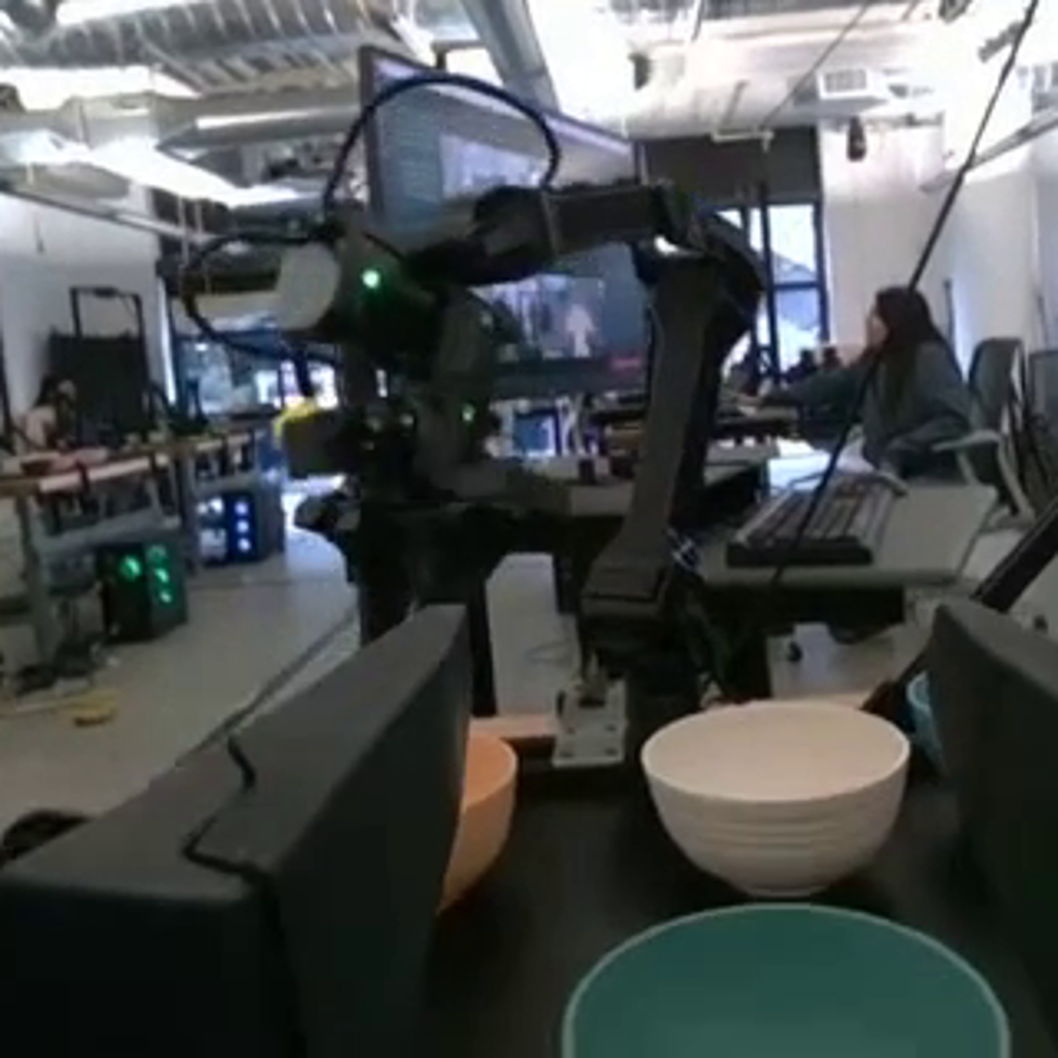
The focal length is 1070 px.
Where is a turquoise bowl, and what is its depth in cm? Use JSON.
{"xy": [755, 980], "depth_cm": 43.1}
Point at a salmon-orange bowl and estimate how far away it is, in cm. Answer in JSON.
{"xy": [484, 831], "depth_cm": 58.1}
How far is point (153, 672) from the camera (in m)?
4.435
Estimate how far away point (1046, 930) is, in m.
0.084
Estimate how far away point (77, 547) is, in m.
4.830
